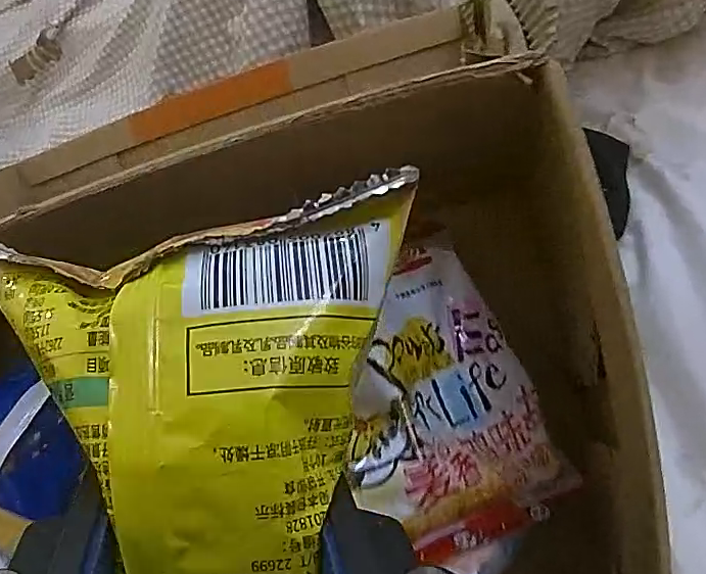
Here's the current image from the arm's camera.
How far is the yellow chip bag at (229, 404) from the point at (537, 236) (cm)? 17.2
